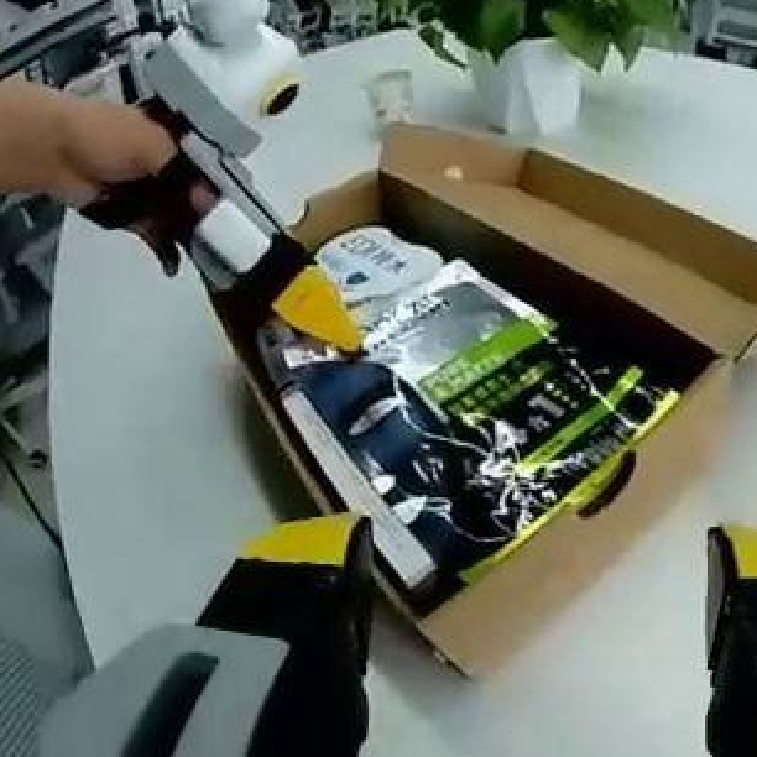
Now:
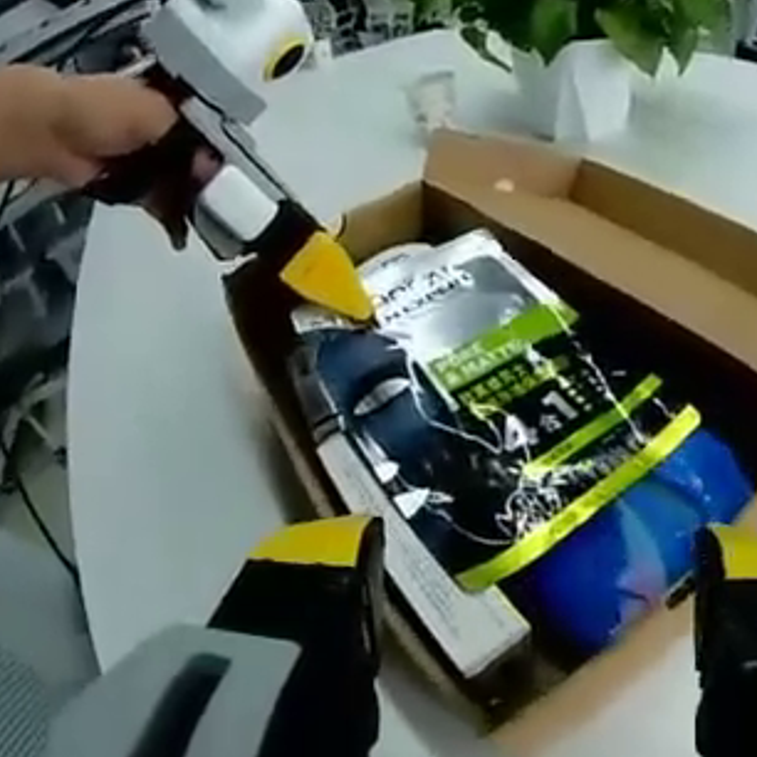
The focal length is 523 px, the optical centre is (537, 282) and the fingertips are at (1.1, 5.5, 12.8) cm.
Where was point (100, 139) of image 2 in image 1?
[103, 166]
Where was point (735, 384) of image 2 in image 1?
[661, 341]
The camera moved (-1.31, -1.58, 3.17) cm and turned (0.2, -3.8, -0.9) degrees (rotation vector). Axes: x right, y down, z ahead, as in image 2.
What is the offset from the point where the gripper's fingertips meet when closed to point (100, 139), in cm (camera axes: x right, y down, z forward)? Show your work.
Match in image 1: (103, 166)
Lens distortion: too large to triangulate
Estimated depth ≈ 17.5 cm
Right of the camera ≈ -20.6 cm
Down from the camera ≈ -6.7 cm
From the fingertips = (right, down, depth) - fingertips = (-20.6, -6.7, 17.5) - (1.1, 5.5, 12.8) = (-21.7, -12.2, 4.7) cm
Between the fingers? no
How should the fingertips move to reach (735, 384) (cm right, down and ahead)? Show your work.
Match in image 1: (661, 341)
Lens distortion: too large to triangulate
Estimated depth ≈ 19.3 cm
Right of the camera ≈ 7.8 cm
Down from the camera ≈ 4.0 cm
From the fingertips = (right, down, depth) - fingertips = (7.8, 4.0, 19.3) - (1.1, 5.5, 12.8) = (6.7, -1.5, 6.5) cm
Between the fingers? no
